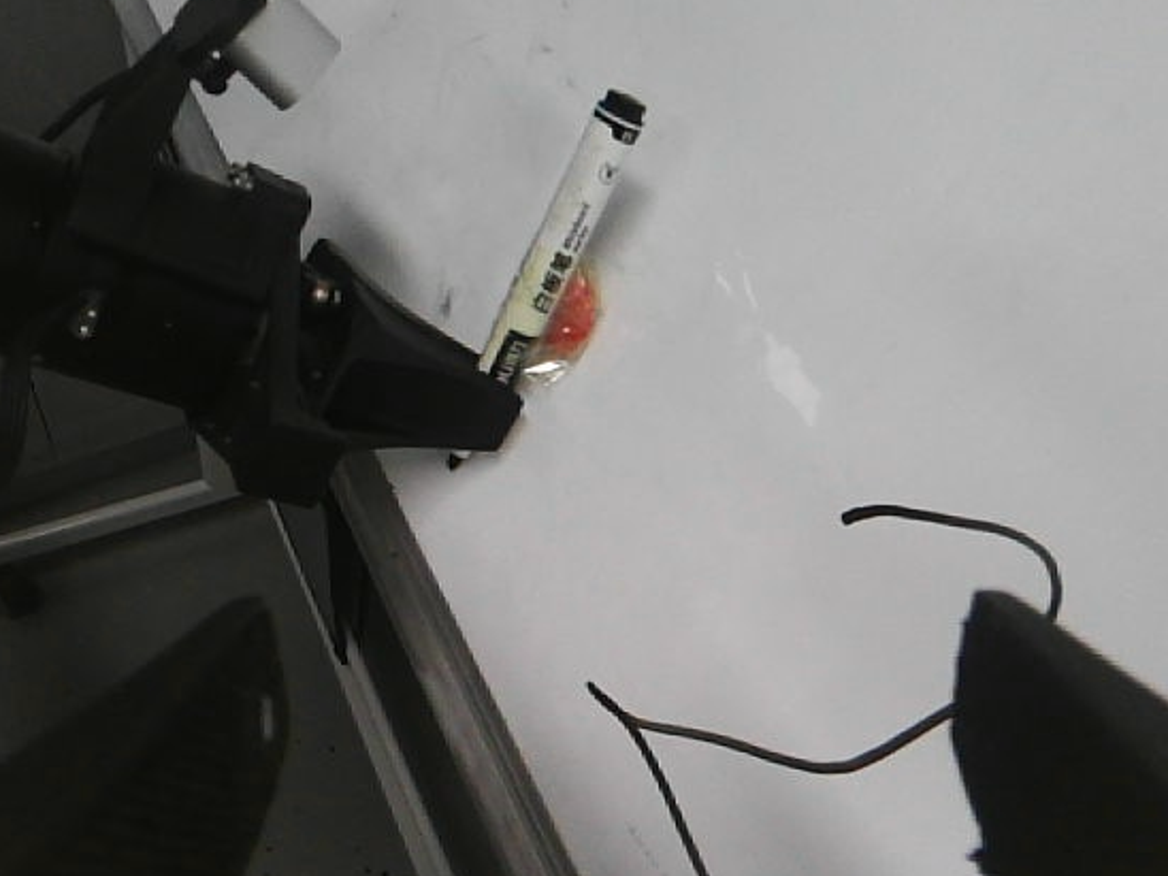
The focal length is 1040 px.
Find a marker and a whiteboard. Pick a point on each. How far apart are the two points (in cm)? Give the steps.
Marker: at (617, 120), depth ≈ 31.6 cm
Whiteboard: at (953, 229), depth ≈ 28.3 cm
Offset across the image ≈ 9.9 cm
Depth offset = 31.6 - 28.3 = 3.3 cm
Distance = sqrt(offset across the image^2 + depth offset^2) = sqrt(9.9^2 + 3.3^2) = 10.4 cm
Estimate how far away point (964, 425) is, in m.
0.27
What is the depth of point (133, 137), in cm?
25.6
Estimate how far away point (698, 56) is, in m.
0.35
